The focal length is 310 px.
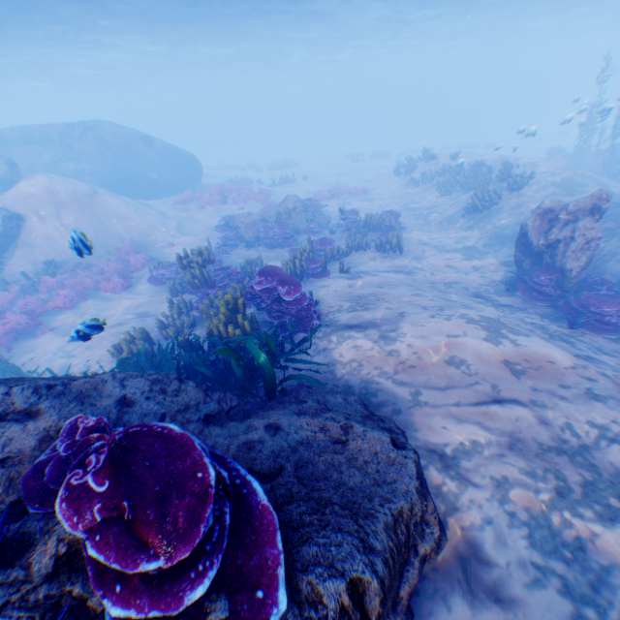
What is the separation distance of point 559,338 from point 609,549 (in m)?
5.16

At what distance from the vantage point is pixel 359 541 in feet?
7.13

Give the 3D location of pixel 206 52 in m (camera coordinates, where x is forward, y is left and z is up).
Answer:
(36.31, 12.09, 30.13)

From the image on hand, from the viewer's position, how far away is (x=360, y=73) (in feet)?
243

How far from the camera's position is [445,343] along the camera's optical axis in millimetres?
5793

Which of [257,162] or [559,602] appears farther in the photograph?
[257,162]

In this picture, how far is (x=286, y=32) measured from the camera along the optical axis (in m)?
31.4

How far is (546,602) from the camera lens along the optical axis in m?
2.79

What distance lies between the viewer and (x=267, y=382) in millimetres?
4383

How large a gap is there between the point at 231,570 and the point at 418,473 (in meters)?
1.84

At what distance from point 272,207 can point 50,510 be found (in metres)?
15.9

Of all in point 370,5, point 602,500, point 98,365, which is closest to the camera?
point 602,500

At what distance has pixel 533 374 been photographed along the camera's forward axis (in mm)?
4953

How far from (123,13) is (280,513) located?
1275 inches

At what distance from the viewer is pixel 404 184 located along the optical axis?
23.0m

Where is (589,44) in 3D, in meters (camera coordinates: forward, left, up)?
(67.06, -60.46, 57.53)

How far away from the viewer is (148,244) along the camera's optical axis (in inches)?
662

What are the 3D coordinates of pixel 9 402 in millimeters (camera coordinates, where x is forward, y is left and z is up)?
(2951, 2864, -881)

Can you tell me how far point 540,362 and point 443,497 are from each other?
314 centimetres

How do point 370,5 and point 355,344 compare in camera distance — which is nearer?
point 355,344

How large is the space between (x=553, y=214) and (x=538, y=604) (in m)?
9.63

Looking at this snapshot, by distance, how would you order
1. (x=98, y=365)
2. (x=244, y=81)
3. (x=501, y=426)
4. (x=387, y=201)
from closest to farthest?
(x=501, y=426)
(x=98, y=365)
(x=387, y=201)
(x=244, y=81)

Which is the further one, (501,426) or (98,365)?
(98,365)
